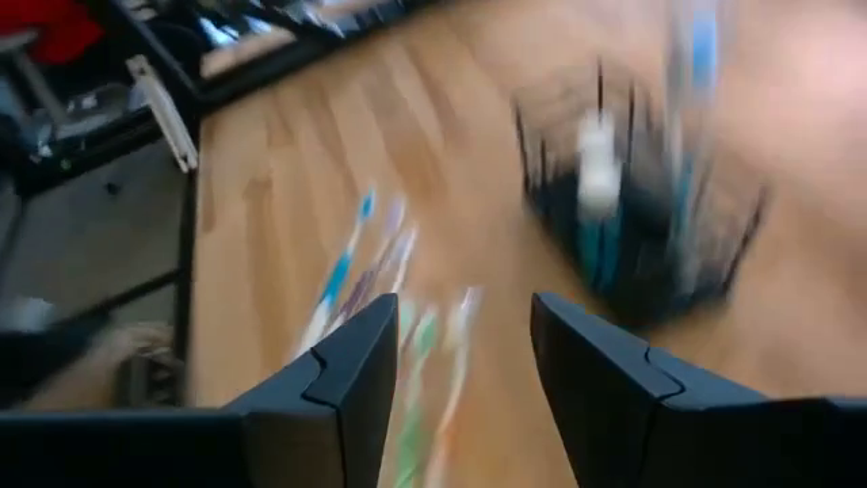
> Estimate the distance from the fingertips to the toothbrush at (317, 324). Measure in metres.
0.283 m
